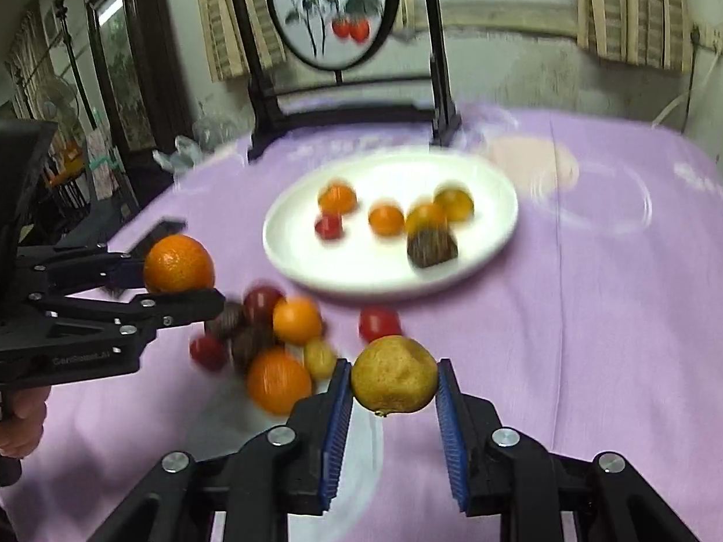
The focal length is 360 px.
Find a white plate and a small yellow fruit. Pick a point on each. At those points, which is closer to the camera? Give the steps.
White plate: at (358, 264), depth ~ 32.6 cm
Small yellow fruit: at (393, 377), depth ~ 11.1 cm
Depths: 11.1 < 32.6
Closer to the camera: small yellow fruit
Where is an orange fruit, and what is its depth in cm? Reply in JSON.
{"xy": [177, 264], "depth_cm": 16.5}
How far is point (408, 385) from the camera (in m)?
0.108
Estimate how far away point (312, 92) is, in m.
0.541
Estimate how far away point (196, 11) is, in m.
1.043
